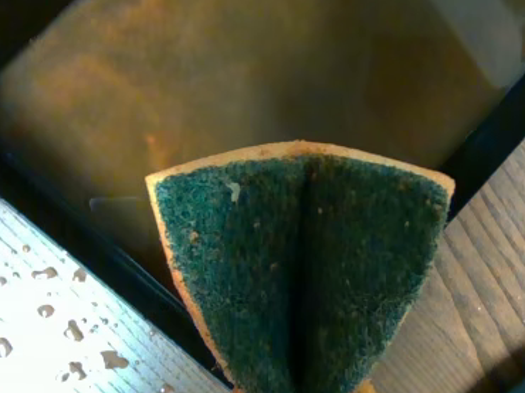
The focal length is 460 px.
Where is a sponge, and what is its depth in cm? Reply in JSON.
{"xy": [300, 222], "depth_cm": 7.8}
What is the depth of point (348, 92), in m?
0.227
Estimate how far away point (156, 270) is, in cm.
21.4
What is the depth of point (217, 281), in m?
0.072
